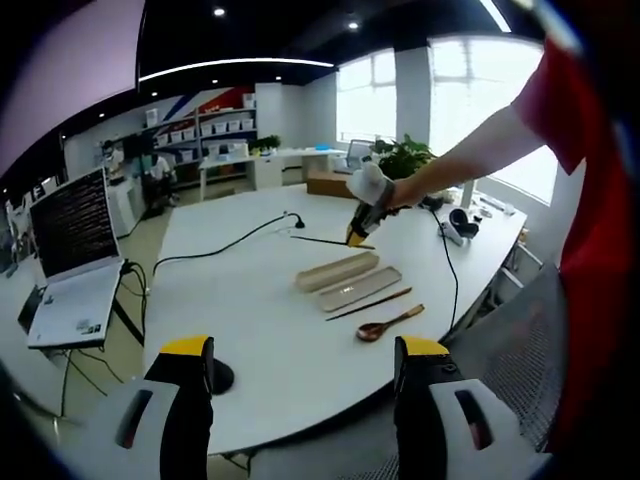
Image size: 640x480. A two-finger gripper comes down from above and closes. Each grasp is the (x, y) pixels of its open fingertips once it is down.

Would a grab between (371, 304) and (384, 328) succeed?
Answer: No

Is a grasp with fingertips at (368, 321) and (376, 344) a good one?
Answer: Yes

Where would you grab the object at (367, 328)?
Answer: [[366, 319], [379, 346]]

